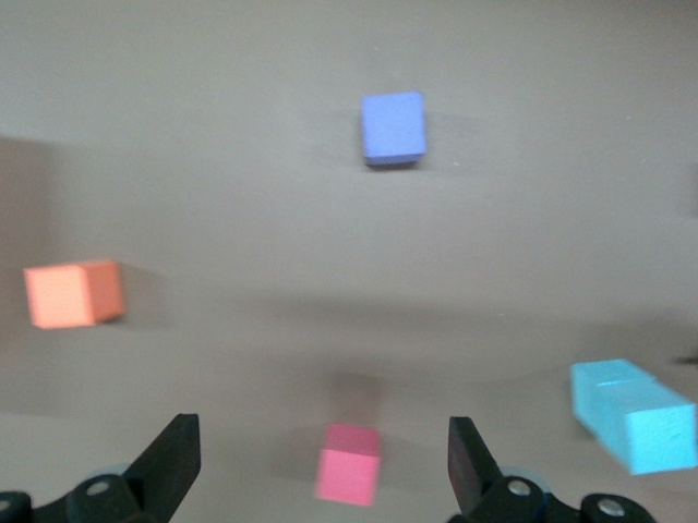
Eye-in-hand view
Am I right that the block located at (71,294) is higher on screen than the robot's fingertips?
Yes.
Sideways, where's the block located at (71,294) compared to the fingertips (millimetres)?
Seen from the wrist camera, the block located at (71,294) is offset from the fingertips by 286 millimetres to the left.
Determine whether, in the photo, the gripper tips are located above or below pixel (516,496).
In the photo, the gripper tips are above pixel (516,496).
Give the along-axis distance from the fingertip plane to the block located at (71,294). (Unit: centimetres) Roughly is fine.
Along where the gripper points, the separation between its tips and the block located at (71,294) is 28 centimetres.
